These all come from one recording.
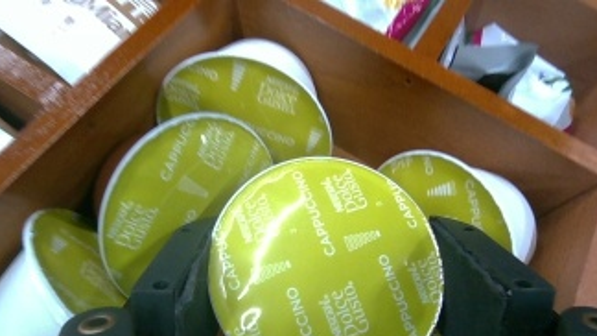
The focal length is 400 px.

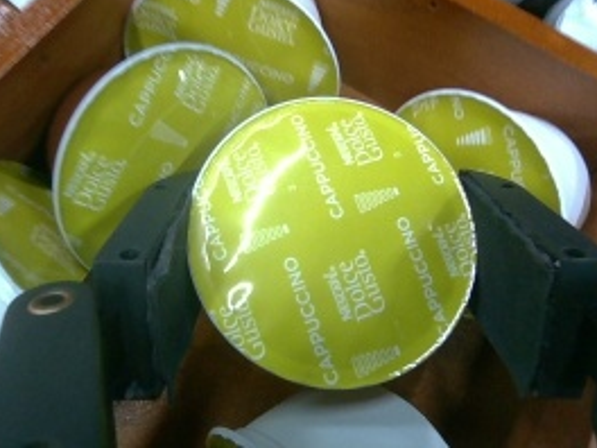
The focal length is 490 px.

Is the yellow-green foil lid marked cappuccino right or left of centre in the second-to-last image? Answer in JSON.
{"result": "left"}
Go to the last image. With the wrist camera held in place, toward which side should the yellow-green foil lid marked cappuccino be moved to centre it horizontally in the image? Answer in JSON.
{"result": "right"}
